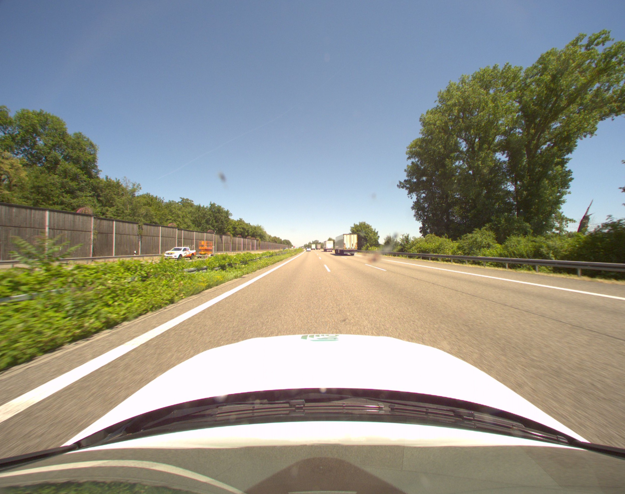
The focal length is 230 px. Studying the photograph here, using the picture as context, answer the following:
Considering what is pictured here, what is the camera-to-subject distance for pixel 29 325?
12.1ft

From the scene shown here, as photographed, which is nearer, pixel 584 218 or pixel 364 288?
pixel 364 288

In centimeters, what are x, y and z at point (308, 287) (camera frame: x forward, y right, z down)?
(892, -33, 158)

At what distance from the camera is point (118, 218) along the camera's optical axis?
37067 mm

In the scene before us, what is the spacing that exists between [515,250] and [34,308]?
22801 mm

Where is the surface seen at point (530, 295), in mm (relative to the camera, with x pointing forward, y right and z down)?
(6895, 6301, 1463)

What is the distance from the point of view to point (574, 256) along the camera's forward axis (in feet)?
44.9

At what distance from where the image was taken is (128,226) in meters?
32.6

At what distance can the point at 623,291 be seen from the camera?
730cm

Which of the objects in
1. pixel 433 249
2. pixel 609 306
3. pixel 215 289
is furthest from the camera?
pixel 433 249

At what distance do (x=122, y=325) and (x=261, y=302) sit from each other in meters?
3.00

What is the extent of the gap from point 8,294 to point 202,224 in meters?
60.8

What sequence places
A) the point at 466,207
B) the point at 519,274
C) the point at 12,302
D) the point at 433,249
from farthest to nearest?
the point at 466,207 > the point at 433,249 > the point at 519,274 > the point at 12,302

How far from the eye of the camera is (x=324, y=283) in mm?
9772

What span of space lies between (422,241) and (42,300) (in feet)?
110

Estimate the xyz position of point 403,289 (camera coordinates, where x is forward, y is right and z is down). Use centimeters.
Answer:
(821, 304, 152)

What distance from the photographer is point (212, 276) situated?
10257 millimetres

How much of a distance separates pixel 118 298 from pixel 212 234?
56637mm

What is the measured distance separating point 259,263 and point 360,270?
8635 millimetres

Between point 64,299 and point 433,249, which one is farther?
point 433,249

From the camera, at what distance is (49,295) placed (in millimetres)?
4352

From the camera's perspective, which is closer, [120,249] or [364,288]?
[364,288]

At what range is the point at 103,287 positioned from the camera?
5.00m
